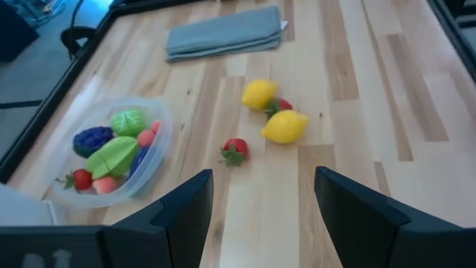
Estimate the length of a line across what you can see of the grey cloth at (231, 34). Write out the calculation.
Physical size: about 23.2 cm
Endpoints: (166, 48), (280, 25)
Apparent size = sqrt((280 - 166)^2 + (48 - 25)^2) = 116 px
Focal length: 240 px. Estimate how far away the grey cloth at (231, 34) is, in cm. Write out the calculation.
Depth = focal length * physical size / apparent size = 240 * 23.2 / 116 = 48.0 cm
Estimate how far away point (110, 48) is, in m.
0.595
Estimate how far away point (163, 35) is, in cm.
56.9
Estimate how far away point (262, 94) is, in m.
0.347
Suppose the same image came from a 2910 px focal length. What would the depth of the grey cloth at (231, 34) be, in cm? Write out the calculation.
Depth = focal length * physical size / apparent size = 2910 * 23.2 / 116 = 582.0 cm
